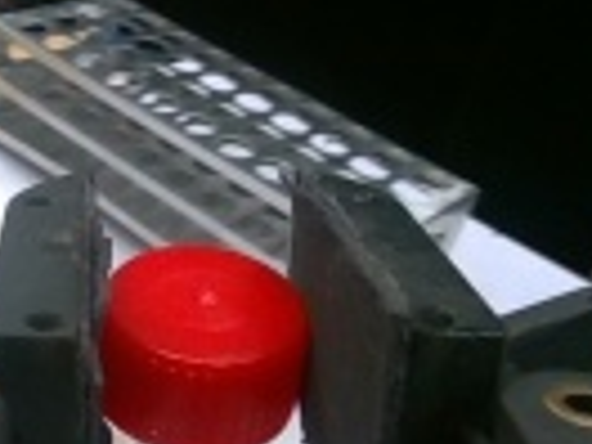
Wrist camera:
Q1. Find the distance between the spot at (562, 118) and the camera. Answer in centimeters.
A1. The camera is 116.3 centimeters from the spot at (562, 118).

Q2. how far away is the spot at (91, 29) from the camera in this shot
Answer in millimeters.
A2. The spot at (91, 29) sits about 526 millimeters away.

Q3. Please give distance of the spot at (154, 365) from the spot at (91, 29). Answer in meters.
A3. ~0.459 meters

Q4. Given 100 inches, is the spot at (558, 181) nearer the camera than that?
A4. Yes.

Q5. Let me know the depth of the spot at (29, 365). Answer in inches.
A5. It's 3.0 inches away.

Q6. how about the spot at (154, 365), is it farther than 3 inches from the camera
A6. Yes.

